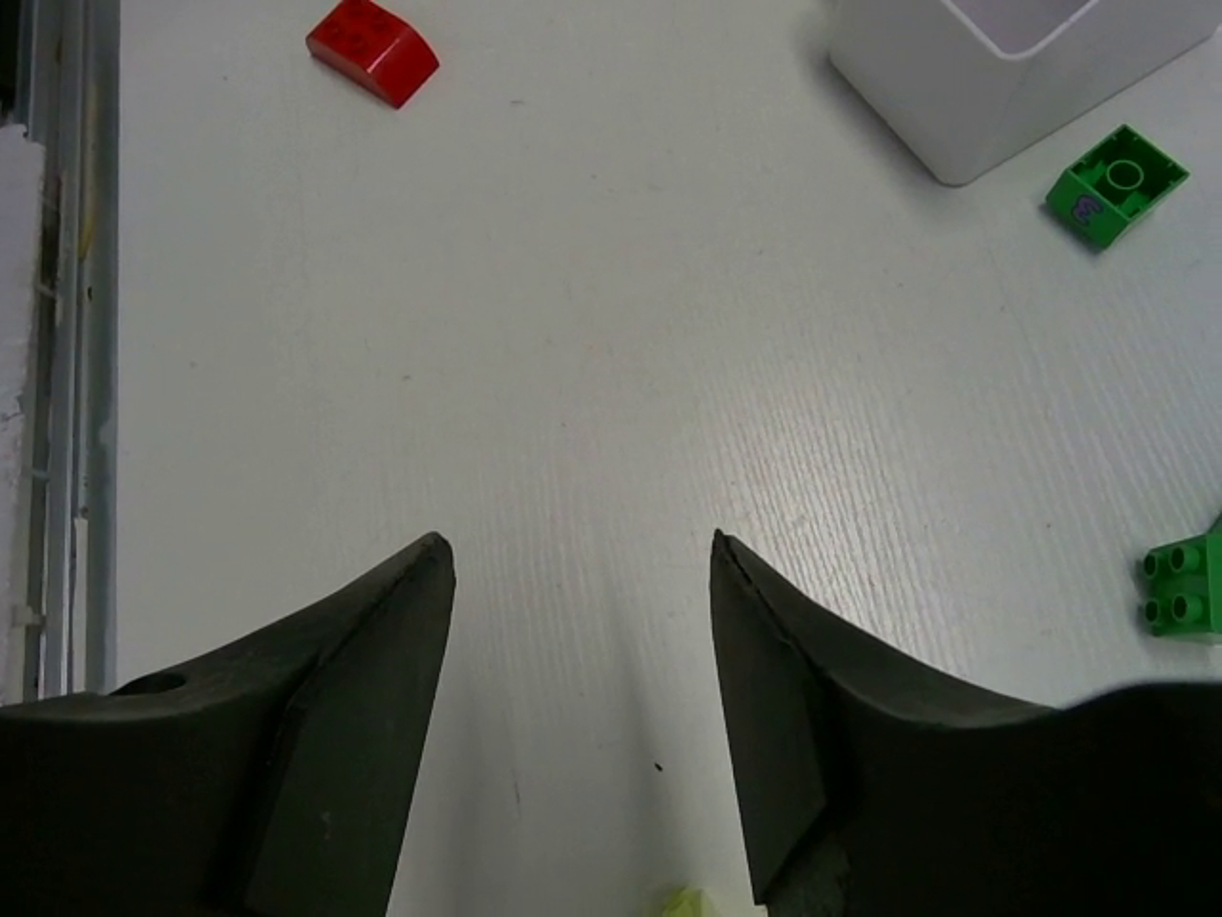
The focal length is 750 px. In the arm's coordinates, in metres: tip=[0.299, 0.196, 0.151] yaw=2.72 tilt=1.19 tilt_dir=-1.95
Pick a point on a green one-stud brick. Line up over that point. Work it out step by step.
Green one-stud brick: at (1121, 180)
Where the gripper would land: (626, 624)
Gap right in the image ≈ 0.197 m
Gap up in the image ≈ 0.170 m
Image right, in the arm's axes = (cos(yaw), sin(yaw)) = (cos(2.72), sin(2.72)) = (-0.912, 0.409)
Image up, in the arm's axes = (-sin(yaw), cos(yaw)) = (-0.409, -0.912)
Move = gap right * image right + gap up * image up = 0.197 * (-0.912, 0.409) + 0.170 * (-0.409, -0.912) = (-0.249, -0.074) m
New position = tip + move = (0.299, 0.196) + (-0.249, -0.074) = (0.050, 0.122) m
Length of the move = sqrt((-0.249)^2 + (-0.074)^2) = 0.260 m
Lined up before moving (within 0.02 m)? 0.260 >= 0.02, so no
